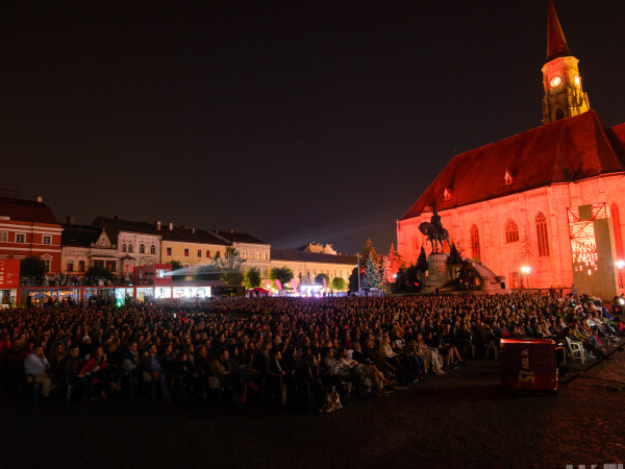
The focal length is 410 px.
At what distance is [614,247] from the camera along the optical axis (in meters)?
36.6

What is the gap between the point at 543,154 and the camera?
46504mm

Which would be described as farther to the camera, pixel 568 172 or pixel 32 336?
pixel 568 172

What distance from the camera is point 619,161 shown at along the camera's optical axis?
40.0 m

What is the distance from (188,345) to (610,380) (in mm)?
9686

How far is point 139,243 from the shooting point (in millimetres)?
64977

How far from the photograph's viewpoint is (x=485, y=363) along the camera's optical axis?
11.8 m

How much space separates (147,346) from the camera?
10558mm

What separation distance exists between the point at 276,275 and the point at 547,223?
45.2m

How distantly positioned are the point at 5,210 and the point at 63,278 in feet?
42.6

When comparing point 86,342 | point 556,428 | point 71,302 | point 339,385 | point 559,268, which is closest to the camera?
point 556,428

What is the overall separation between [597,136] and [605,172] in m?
6.09

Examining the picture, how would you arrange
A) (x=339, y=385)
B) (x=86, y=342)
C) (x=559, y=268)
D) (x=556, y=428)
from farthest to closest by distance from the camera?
(x=559, y=268) → (x=86, y=342) → (x=339, y=385) → (x=556, y=428)

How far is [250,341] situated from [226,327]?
10.1 ft

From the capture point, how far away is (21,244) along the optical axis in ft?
178

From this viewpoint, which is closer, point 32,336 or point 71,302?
point 32,336

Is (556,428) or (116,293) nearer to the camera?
(556,428)

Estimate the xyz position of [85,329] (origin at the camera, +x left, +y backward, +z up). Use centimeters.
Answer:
(716, -1349, -303)

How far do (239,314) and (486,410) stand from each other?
67.0 ft

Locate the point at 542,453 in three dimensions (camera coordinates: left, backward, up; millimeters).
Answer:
(-3067, -5259, -2926)

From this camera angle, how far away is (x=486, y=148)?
185 feet

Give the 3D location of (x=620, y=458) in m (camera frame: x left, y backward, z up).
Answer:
(-4.00, -5.05, -2.90)

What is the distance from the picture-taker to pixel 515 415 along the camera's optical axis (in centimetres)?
687
